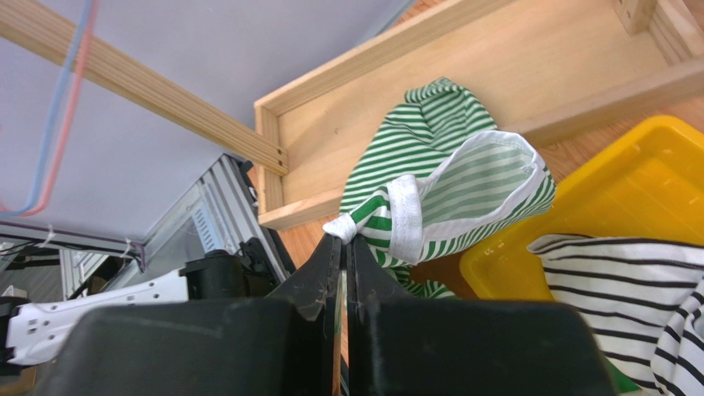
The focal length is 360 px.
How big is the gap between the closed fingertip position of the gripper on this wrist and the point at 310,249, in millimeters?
423

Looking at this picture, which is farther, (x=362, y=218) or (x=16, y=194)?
(x=16, y=194)

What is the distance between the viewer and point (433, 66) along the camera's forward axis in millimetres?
536

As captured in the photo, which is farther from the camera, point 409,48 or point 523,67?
point 409,48

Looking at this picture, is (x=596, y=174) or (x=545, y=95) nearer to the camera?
(x=596, y=174)

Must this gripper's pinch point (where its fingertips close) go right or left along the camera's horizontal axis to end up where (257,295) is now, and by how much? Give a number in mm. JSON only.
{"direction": "left", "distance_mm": 130}

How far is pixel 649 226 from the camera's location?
36.2cm

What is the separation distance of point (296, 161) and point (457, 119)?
0.933ft

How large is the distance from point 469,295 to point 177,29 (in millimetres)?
551

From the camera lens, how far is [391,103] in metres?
0.56

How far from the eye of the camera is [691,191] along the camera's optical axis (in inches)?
13.87

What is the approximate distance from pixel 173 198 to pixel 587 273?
2.399 feet

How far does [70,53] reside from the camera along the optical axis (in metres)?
0.34

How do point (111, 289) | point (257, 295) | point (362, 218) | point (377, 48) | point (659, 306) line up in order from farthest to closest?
point (111, 289), point (377, 48), point (257, 295), point (659, 306), point (362, 218)

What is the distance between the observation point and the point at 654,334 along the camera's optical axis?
0.926 feet

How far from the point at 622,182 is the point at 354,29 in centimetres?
50.6

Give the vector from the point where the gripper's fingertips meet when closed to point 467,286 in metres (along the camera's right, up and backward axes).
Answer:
(0.148, -0.093, -0.285)

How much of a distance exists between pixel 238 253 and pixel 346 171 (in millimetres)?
244

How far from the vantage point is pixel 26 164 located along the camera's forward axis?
550 mm

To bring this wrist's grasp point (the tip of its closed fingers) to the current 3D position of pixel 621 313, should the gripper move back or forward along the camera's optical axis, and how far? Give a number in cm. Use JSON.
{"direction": "forward", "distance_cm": 16.5}

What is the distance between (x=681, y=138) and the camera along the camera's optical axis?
1.058ft

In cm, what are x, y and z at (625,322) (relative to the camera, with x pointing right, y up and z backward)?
(24.0, -10.8, -30.2)

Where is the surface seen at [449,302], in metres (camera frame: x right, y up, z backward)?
(0.010, -0.010, -0.034)

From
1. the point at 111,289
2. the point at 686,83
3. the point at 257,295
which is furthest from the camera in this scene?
the point at 111,289

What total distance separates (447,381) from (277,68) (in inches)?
26.88

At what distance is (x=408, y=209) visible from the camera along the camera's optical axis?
141mm

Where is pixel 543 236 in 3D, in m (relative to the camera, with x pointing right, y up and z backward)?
(0.211, -0.043, -0.379)
